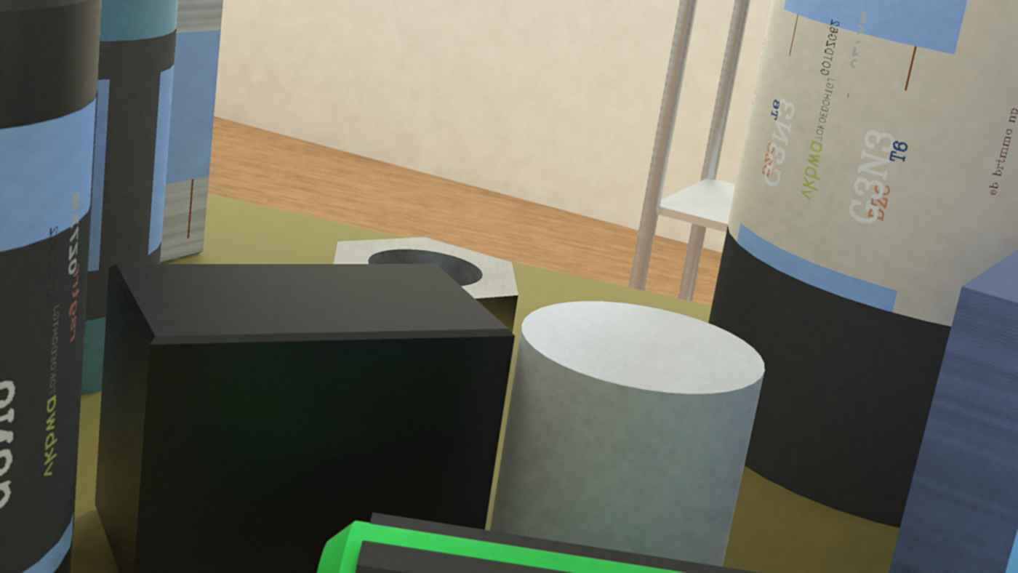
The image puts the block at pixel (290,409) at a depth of 8.0 inches.
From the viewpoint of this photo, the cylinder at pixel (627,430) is 8.0 inches away.
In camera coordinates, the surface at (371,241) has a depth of 12.5 inches.
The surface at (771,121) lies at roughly 10.8 inches from the camera.
